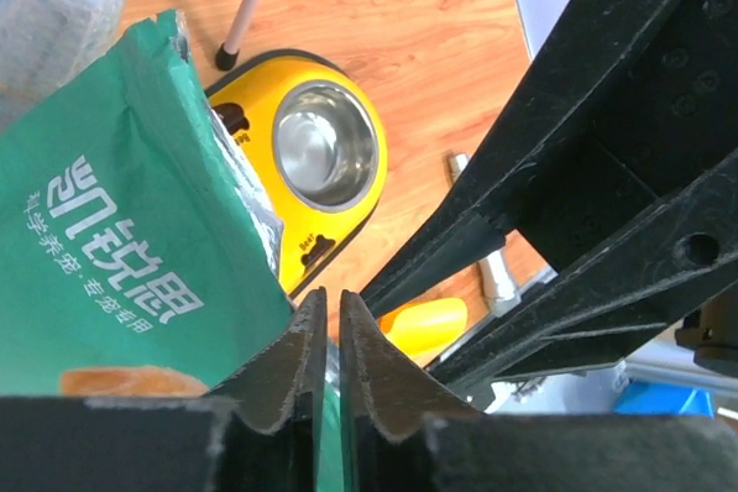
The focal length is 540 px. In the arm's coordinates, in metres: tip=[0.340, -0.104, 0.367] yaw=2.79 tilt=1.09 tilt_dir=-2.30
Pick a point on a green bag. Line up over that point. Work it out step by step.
Green bag: at (93, 263)
Where the gripper would land: (81, 284)
Error right in the picture ≈ -0.054 m (measured parallel to the ground, though from here the point appears right of the landing spot)
Error up in the picture ≈ 0.010 m
Picture right, in the arm's axes = (cos(yaw), sin(yaw)) = (cos(2.79), sin(2.79)) = (-0.939, 0.344)
Picture up, in the arm's axes = (-sin(yaw), cos(yaw)) = (-0.344, -0.939)
Move = error right × picture right + error up × picture up = -0.054 × (-0.939, 0.344) + 0.010 × (-0.344, -0.939) = (0.047, -0.028) m
Goal = tip + move = (0.340, -0.104) + (0.047, -0.028) = (0.387, -0.132) m
Distance to move = √(0.047² + (-0.028)²) = 0.055 m
Already lined up (within 0.02 m)? 0.055 ≥ 0.02, so no
